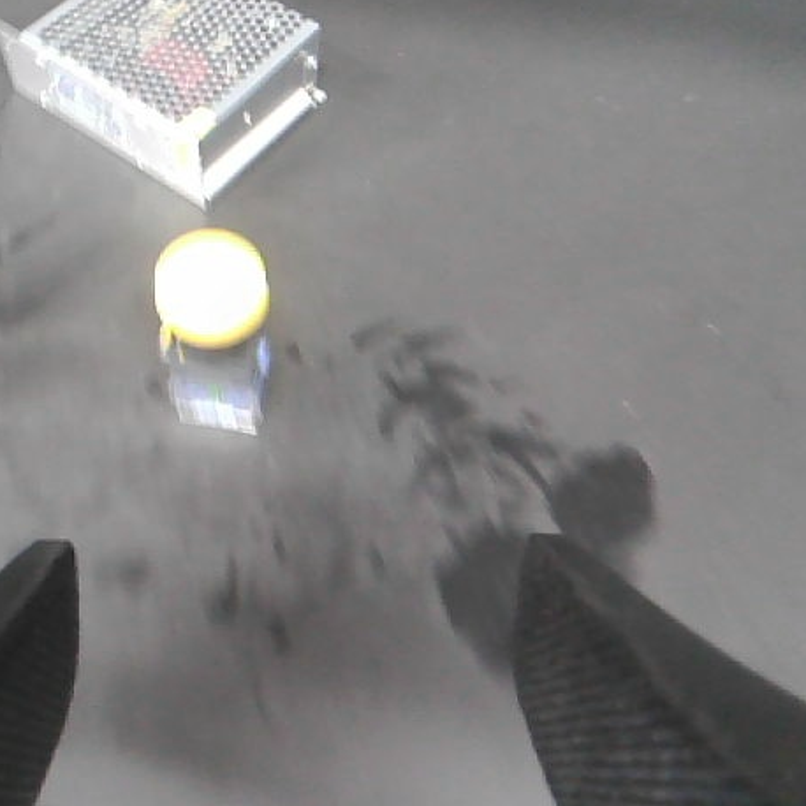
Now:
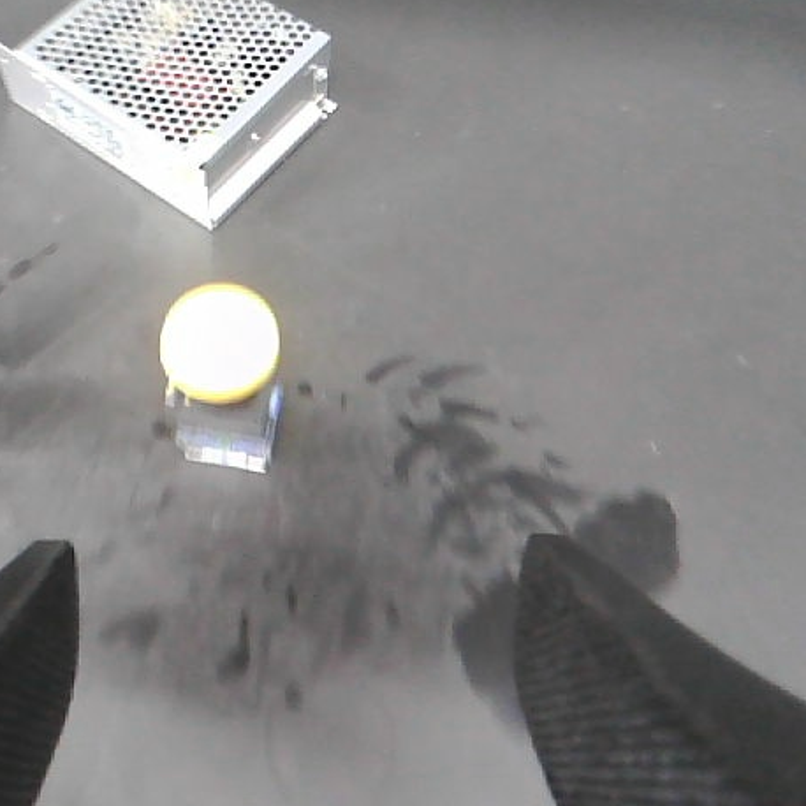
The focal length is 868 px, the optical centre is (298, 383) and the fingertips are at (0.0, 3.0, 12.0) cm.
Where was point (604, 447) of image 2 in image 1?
[580, 407]
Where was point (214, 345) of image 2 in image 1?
[205, 287]
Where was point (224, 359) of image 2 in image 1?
[214, 301]
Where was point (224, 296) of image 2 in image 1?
[216, 244]
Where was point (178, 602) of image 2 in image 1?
[168, 547]
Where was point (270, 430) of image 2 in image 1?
[257, 382]
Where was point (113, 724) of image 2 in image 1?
[105, 663]
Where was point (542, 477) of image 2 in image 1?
[521, 434]
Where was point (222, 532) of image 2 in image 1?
[211, 482]
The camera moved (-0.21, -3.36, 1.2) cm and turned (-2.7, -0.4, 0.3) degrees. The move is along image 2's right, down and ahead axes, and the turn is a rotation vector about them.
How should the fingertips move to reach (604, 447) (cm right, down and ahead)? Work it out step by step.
In image 1: (580, 407)
Lens distortion: small
With the camera's turn undone = (580, 407) rotated by (2.7, 0.4, -0.3) degrees = (587, 365)
Shift in y = 365 - 447 = -82 px
Pixels from centre = 365 - 383 = -18 px
Depth = (focal length * move down - pixels from centre * move ahead) / shift = (868 * (-3.36) - (-18) * 1.2) / (-82) = (-2916.48 - (-21.6)) / (-82) = -2894.88 / (-82) = 35.3 cm
Right of the camera = (x - centre x) * depth / focal length = (604 - 298) * 35.3 / 868 = 12.4 cm
Down from the camera = (y - centre y) * depth / focal length = (447 - 383) * 35.3 / 868 = 2.6 cm
From the fingertips = (right, down, depth) - fingertips = (12.4, 2.6, 35.3) - (0.0, 3.0, 12.0) = (12.4, -0.4, 23.3) cm
Would closing now pinch that exact spot? no
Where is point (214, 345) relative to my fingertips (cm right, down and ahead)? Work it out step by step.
In image 1: (205, 287)
Lens distortion: small
With the camera's turn undone = (205, 287) rotated by (2.7, 0.4, -0.3) degrees = (210, 246)
Shift in y = 246 - 345 = -99 px
Pixels from centre = 246 - 383 = -137 px
Depth = (focal length * move down - pixels from centre * move ahead) / shift = (868 * (-3.36) - (-137) * 1.2) / (-99) = (-2916.48 - (-164.4)) / (-99) = -2752.08 / (-99) = 27.8 cm
Right of the camera = (x - centre x) * depth / focal length = (214 - 298) * 27.8 / 868 = -2.7 cm
Down from the camera = (y - centre y) * depth / focal length = (345 - 383) * 27.8 / 868 = -1.2 cm
From the fingertips = (right, down, depth) - fingertips = (-2.7, -1.2, 27.8) - (0.0, 3.0, 12.0) = (-2.7, -4.2, 15.8) cm
Would closing now pinch that exact spot? no
